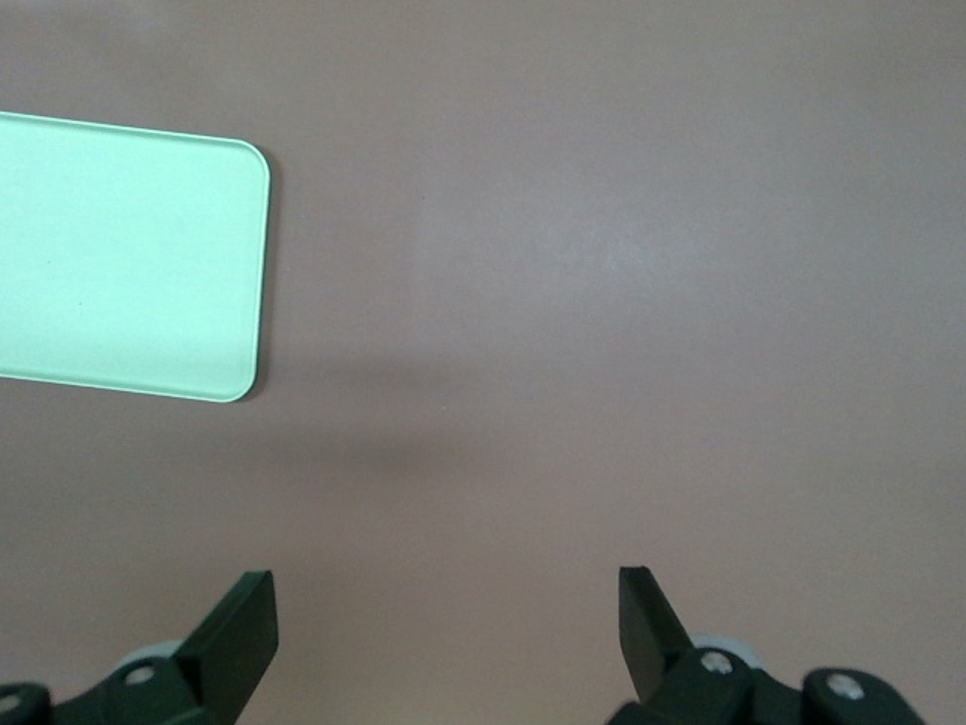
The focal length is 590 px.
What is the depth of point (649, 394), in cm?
60.6
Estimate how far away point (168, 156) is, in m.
0.584
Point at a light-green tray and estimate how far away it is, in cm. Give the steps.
Pixel: (132, 227)
Edge pixels: (111, 387), (141, 130)
Apparent size = √((141 - 111)² + (387 - 130)²) = 259 px
True size ≈ 26.5 cm
Distance from the camera = focal length · true size / apparent size = 590 · 26.5 / 259 = 60.4 cm
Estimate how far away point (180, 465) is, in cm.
62.4
